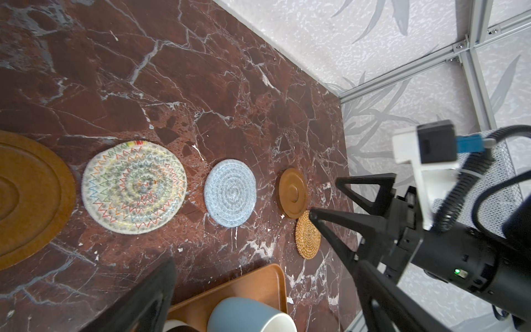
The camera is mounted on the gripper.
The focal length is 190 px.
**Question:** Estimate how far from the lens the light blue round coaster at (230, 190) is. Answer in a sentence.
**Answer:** I'd estimate 12.4 inches.

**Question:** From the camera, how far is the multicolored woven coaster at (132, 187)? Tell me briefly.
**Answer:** 8.7 inches, roughly.

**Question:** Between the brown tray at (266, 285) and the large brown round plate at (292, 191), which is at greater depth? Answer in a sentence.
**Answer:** The large brown round plate, it's more distant.

